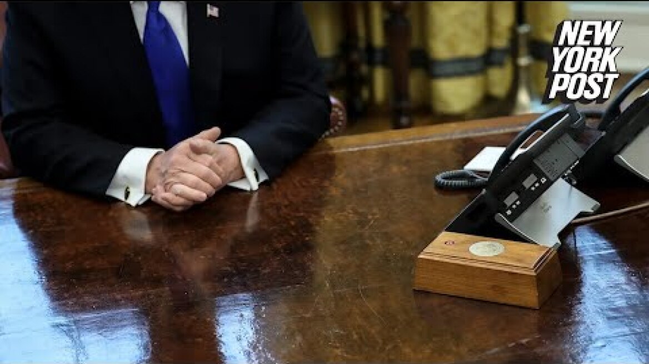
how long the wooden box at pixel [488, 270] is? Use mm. 207 mm
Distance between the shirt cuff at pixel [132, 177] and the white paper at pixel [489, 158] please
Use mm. 628 mm
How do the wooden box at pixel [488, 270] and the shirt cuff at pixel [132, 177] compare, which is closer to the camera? The wooden box
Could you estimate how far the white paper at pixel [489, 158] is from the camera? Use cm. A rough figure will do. 246 cm
